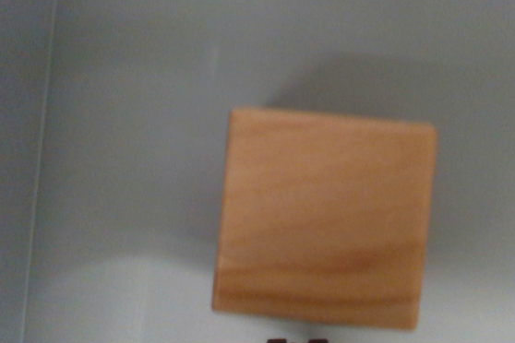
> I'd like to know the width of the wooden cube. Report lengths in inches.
1.7 in
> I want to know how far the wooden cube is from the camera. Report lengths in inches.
4.6 in
